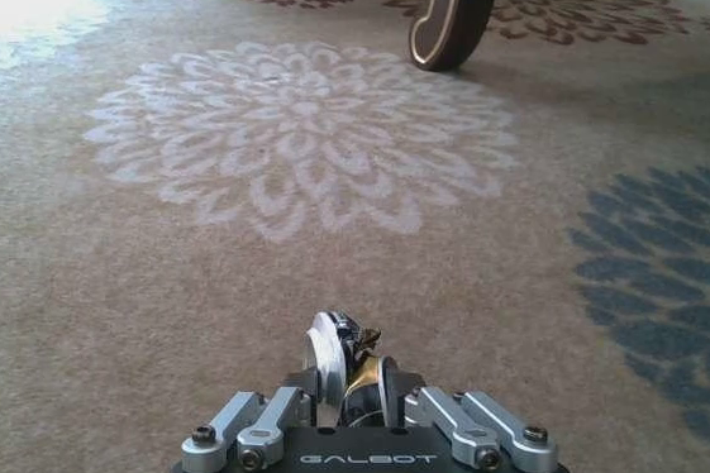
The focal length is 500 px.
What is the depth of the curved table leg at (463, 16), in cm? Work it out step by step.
True size ≈ 7.4 cm
Edges: (427, 5), (486, 24)
Size in pixels = √((486 − 427)² + (24 − 5)²) = 62 px
Depth = focal length × true size ÷ size in pixels = 500 × 7.4 ÷ 62 = 59.7 cm
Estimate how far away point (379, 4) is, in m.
0.852
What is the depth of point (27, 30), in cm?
68.3
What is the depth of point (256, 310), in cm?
30.8
